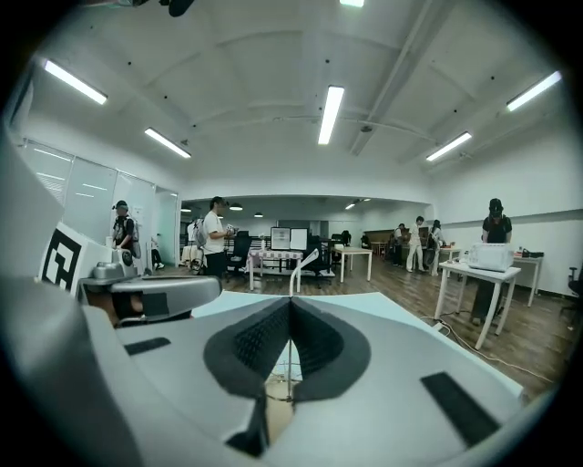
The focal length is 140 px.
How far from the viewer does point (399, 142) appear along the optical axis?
2.511 meters

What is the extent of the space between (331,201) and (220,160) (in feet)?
13.064

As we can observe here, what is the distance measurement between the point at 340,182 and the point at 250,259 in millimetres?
2854

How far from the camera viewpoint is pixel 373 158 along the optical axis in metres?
3.298

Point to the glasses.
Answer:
[305, 260]

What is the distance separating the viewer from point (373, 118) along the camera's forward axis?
2.035 metres

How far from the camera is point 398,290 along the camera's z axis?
7.134ft

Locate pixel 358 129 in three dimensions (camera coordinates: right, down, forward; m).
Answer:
(1.526, -2.290, 2.494)

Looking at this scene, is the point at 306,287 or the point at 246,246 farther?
the point at 246,246

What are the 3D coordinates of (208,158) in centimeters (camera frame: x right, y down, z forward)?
(-251.1, -220.3, 352.7)

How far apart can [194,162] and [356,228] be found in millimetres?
6162

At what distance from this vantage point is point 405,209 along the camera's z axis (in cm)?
415.3

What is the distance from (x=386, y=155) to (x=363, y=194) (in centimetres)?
142.1

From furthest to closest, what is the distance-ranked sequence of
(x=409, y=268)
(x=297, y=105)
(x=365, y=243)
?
1. (x=365, y=243)
2. (x=409, y=268)
3. (x=297, y=105)

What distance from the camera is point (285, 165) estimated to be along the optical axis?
3.431m

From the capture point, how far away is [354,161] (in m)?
3.335

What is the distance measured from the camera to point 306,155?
3392 millimetres

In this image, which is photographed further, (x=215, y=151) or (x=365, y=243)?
(x=365, y=243)
